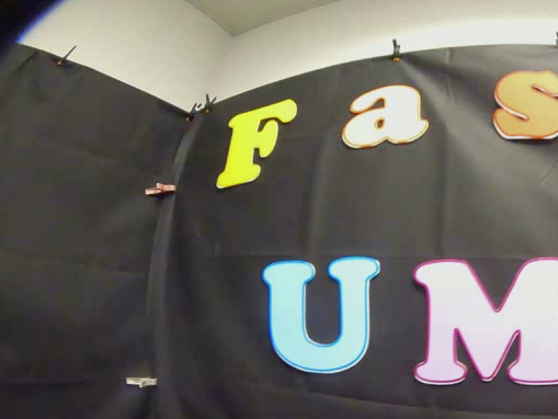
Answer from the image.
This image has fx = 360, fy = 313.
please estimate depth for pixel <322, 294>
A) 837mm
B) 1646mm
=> A
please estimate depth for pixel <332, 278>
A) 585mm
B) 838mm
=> B
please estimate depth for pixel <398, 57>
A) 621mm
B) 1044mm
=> B
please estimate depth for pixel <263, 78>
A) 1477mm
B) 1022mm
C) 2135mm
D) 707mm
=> A
